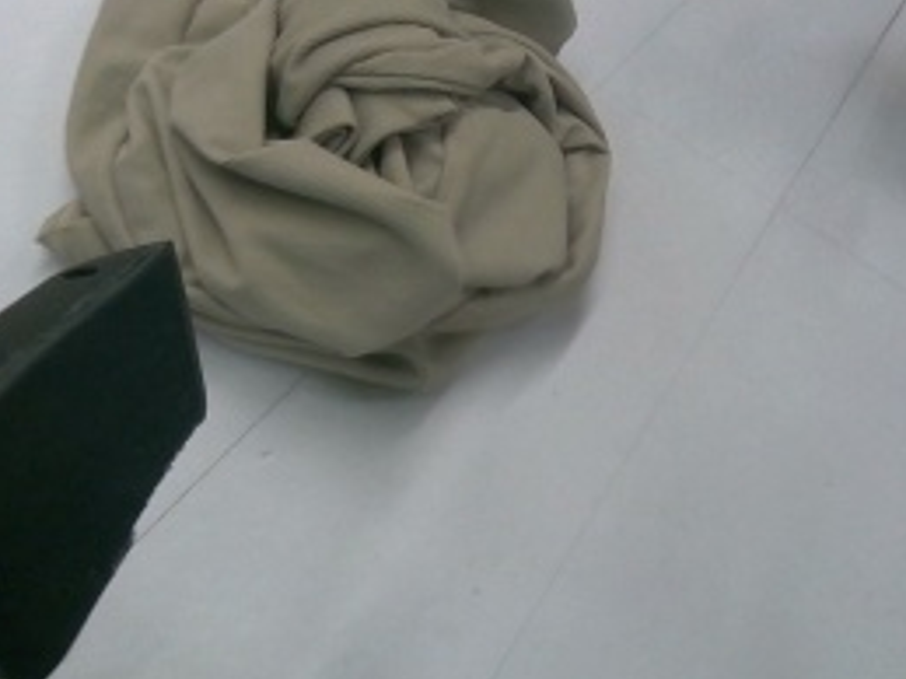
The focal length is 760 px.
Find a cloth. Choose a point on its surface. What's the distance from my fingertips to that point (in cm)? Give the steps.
Where the fingertips would meet: pixel (561, 306), depth ≈ 10.8 cm
Cloth: pixel (348, 145), depth ≈ 20.0 cm
Forward = object depth - fingertip depth = 20.0 - 10.8 = 9.2 cm
Right of the fingertips ≈ -5.2 cm
Down from the fingertips ≈ -4.7 cm
Straight-line distance = √(forward² + right² + down²) = √(9.2² + (-5.2)² + (-4.7)²) = 11.6 cm
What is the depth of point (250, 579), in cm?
18.9
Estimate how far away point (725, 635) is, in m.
0.21
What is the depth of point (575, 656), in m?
0.20
